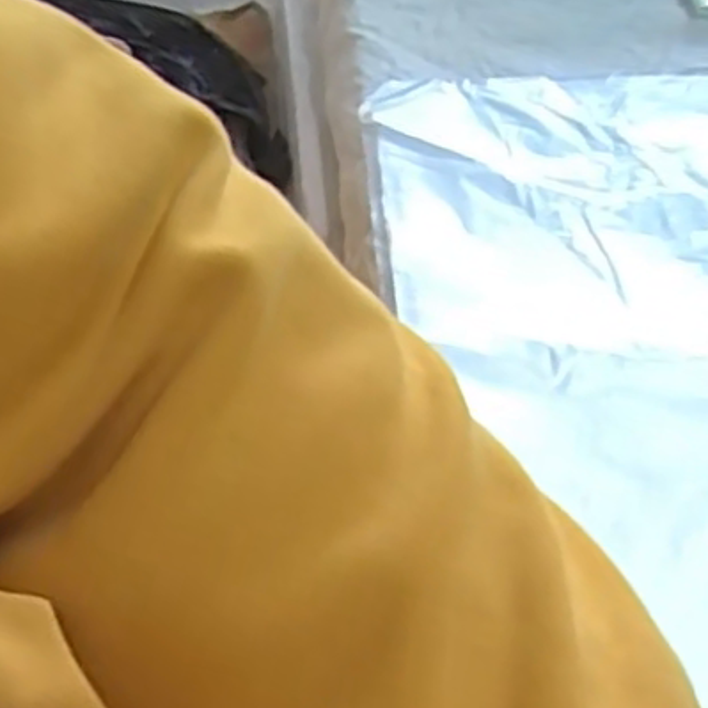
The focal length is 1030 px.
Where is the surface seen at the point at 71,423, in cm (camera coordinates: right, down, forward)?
(-6.0, 1.5, 22.2)

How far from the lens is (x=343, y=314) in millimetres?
233

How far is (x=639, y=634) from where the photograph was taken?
0.234 meters

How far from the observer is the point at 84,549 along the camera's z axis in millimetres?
225

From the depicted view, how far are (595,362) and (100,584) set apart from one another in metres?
0.263

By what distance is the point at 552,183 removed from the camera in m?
0.490

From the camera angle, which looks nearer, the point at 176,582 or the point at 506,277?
the point at 176,582

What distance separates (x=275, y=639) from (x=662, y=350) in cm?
27.2

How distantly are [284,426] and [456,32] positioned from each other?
0.418 m

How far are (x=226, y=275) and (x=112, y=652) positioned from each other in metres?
0.088

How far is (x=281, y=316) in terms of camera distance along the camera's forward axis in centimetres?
22.1

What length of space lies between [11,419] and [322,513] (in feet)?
0.224

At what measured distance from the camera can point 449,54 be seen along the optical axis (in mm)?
570

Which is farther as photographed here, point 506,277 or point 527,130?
point 527,130

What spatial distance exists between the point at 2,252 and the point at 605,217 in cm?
33.7

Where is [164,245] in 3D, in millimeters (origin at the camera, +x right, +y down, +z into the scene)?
(-40, -23, 218)

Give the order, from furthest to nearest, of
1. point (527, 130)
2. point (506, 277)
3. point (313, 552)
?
point (527, 130) → point (506, 277) → point (313, 552)

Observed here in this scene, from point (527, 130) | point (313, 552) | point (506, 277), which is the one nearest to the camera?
point (313, 552)

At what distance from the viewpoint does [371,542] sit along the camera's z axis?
0.705ft

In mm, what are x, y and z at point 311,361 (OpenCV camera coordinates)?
(-9, 1, 223)

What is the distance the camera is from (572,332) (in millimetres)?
436

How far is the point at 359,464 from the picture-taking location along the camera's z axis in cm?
21.9
